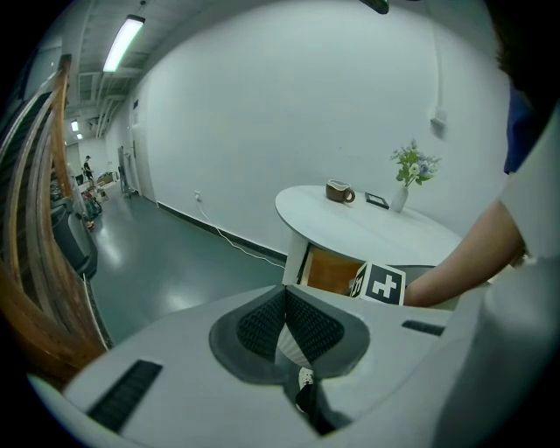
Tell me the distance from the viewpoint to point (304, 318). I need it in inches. 2.9 inches or so.
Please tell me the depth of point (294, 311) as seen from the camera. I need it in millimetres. It's 82 millimetres away.
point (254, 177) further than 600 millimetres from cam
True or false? True.
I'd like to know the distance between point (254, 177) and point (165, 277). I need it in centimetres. Somewhere around 109.3 centimetres.
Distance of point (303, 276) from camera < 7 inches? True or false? False.
